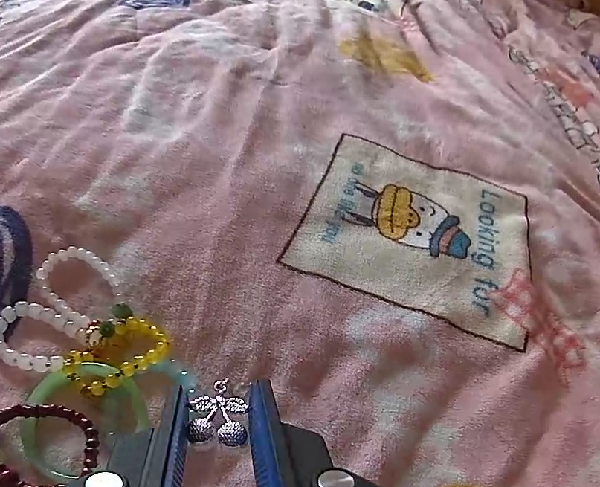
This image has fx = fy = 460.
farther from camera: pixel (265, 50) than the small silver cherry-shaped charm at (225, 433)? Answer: yep
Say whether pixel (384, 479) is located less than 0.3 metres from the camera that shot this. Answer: yep
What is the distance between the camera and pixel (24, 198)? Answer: 30.7 centimetres
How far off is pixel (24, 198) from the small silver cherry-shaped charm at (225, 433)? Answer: 28.7 centimetres
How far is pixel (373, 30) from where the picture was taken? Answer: 62.7 centimetres
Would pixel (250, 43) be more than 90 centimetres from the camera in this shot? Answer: nope
